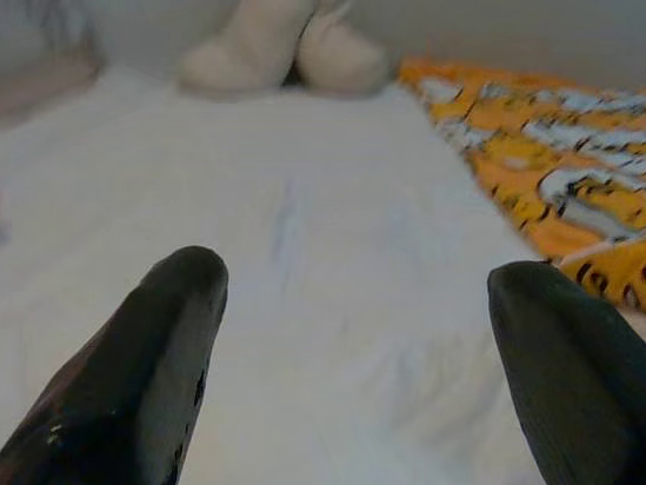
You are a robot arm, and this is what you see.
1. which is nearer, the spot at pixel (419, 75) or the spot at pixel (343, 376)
the spot at pixel (343, 376)
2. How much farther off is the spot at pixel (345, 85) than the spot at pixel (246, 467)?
roughly 729mm
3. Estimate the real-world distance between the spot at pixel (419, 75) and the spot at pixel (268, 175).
roughly 644mm
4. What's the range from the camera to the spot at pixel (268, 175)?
roughly 653mm
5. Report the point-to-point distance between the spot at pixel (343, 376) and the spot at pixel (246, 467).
roughly 95mm
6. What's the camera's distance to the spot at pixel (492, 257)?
roughly 495mm
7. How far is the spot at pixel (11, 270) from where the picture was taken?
roughly 431mm
